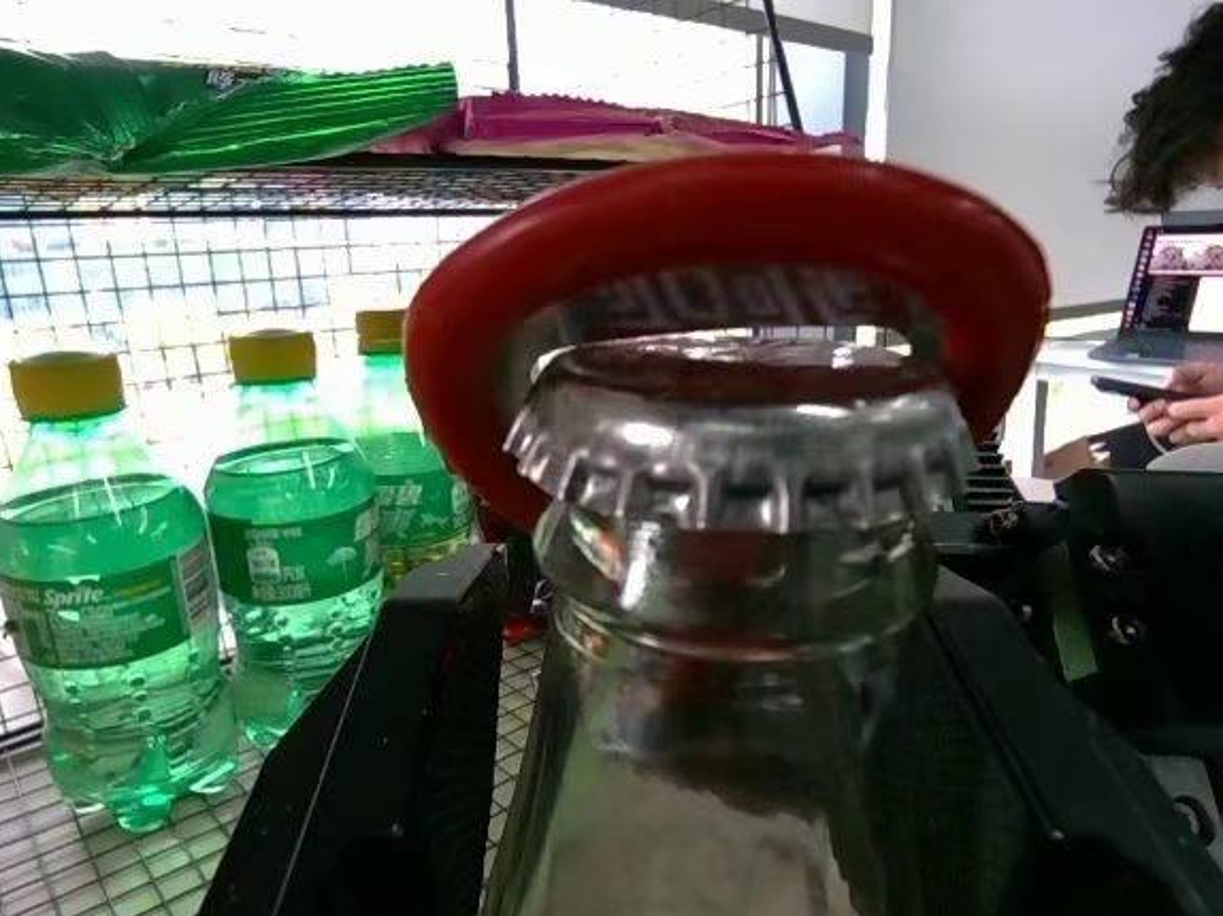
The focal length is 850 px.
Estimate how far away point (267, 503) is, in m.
0.287
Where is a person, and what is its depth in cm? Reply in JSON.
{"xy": [1192, 109], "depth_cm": 87.6}
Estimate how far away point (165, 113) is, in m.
0.184
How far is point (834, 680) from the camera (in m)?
0.070
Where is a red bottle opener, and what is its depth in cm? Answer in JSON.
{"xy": [729, 233], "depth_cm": 5.9}
